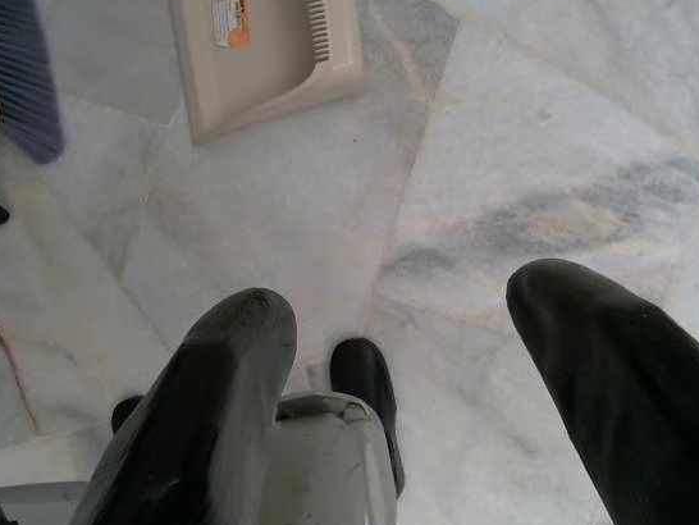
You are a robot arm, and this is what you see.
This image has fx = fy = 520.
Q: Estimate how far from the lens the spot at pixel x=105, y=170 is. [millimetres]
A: 687 millimetres
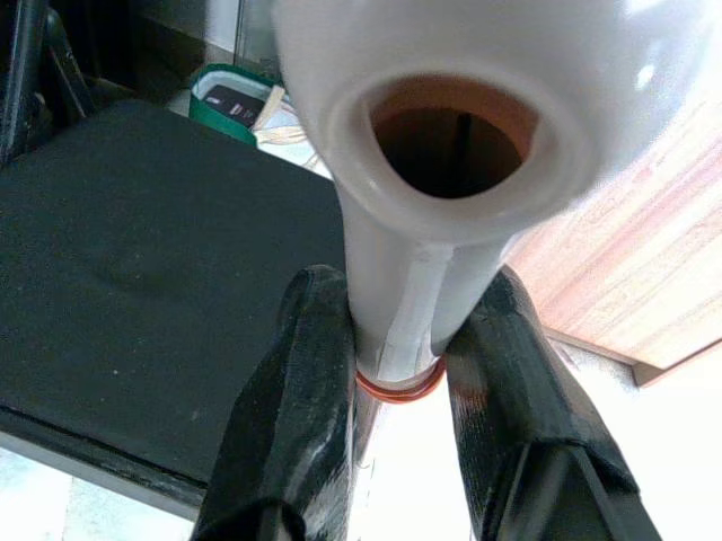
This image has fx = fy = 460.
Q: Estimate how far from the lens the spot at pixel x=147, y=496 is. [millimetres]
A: 305 millimetres
